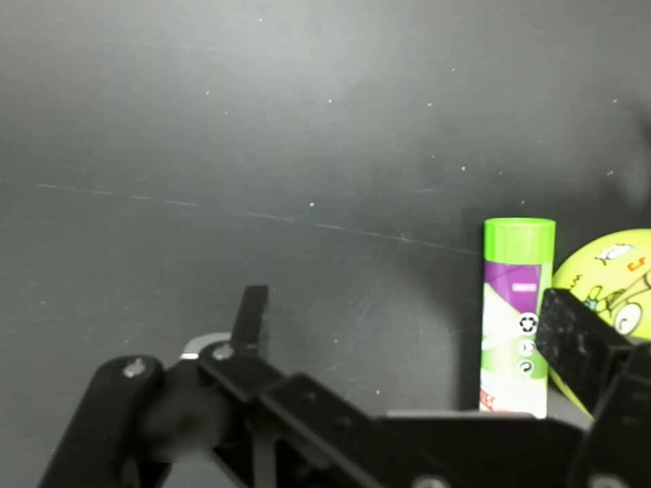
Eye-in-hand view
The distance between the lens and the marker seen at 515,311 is 19.3 centimetres.
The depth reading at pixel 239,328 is 12.6 centimetres.
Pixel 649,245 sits 17.7 centimetres from the camera.
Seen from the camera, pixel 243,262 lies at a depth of 21.7 centimetres.
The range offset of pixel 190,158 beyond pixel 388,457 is 13.6 centimetres.
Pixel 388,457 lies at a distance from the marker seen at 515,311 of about 13.4 centimetres.
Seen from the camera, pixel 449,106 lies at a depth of 20.9 centimetres.
